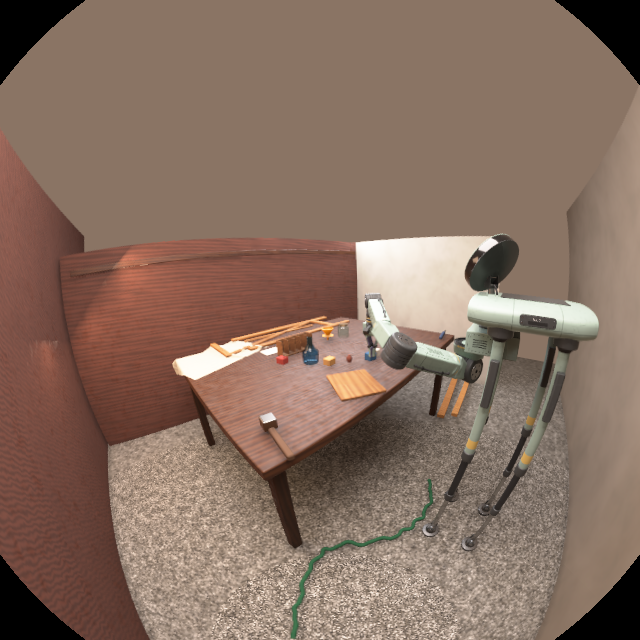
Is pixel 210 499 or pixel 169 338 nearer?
pixel 210 499

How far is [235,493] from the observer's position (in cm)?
121.1

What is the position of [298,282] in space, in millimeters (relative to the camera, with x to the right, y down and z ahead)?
(-248, -433, 2729)

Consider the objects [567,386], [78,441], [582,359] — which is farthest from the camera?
[567,386]

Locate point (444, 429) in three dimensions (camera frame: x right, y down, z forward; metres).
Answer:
(1.074, 0.945, 1.721)

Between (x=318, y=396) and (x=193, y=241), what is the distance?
1.724 m

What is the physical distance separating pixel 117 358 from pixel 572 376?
4260mm

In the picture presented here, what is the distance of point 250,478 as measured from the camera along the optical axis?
4.460ft

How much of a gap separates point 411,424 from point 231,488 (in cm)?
154.8

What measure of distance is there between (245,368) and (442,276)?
2.348 metres

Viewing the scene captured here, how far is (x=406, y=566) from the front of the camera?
0.664 meters

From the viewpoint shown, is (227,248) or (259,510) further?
(227,248)

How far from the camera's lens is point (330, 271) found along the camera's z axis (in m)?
3.064

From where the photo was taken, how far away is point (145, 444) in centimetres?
153.4

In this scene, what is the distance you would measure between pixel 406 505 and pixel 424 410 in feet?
3.684

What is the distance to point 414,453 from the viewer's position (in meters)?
1.514

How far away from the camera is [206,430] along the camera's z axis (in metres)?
1.624

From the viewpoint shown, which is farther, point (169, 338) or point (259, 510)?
point (169, 338)

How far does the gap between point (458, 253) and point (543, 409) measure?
7.432 feet

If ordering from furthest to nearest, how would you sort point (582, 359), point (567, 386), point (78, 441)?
point (567, 386) → point (582, 359) → point (78, 441)

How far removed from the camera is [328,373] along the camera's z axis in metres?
1.282

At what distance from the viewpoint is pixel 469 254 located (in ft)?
7.297

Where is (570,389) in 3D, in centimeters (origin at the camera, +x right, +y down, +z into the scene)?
(251.1, 69.7, 136.8)
